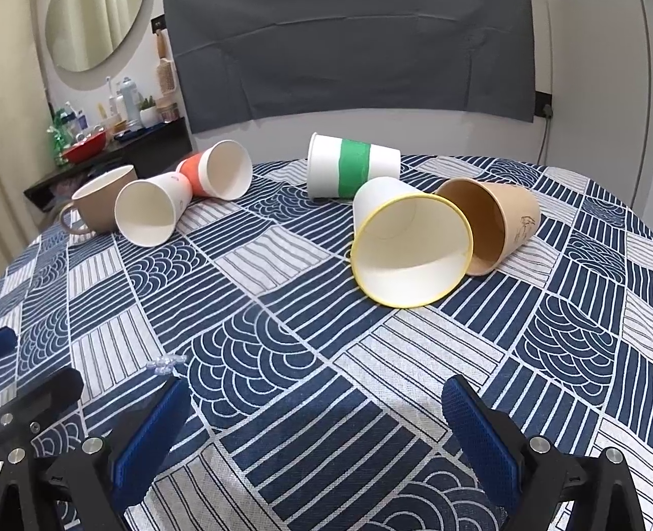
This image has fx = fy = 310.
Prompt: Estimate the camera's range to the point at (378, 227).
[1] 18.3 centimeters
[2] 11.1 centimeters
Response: [1]

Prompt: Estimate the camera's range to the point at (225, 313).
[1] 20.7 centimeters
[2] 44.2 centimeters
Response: [1]

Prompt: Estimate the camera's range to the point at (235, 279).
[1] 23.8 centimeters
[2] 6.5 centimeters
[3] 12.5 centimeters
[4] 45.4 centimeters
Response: [1]

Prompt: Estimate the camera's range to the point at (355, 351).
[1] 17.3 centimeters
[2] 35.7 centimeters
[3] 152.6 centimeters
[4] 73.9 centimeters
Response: [1]

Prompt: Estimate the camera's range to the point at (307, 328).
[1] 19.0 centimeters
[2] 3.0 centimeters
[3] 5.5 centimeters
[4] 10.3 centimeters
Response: [1]

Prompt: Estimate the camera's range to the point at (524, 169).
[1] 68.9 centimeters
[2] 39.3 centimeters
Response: [2]

